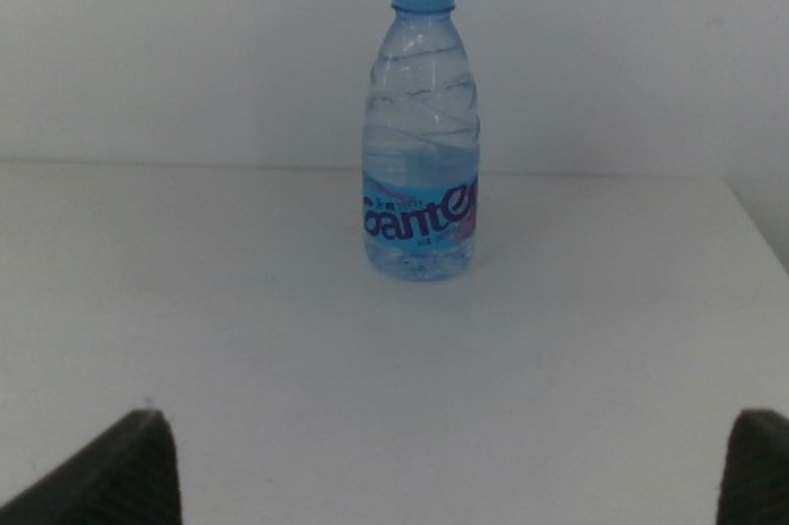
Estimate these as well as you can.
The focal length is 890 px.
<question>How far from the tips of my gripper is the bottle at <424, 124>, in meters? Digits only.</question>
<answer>0.368</answer>
